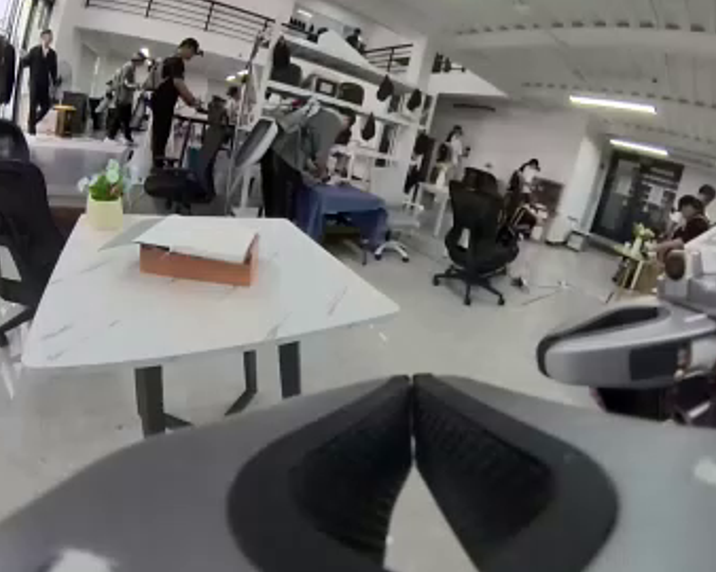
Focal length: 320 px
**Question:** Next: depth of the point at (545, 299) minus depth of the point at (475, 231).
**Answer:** about 53 centimetres

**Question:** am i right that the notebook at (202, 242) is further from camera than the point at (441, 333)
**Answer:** no

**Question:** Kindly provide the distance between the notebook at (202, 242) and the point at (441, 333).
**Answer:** about 178 centimetres

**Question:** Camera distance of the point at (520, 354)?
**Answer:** about 201 centimetres

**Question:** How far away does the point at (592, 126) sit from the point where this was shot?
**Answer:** about 410 centimetres

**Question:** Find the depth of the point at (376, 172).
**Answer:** about 324 centimetres

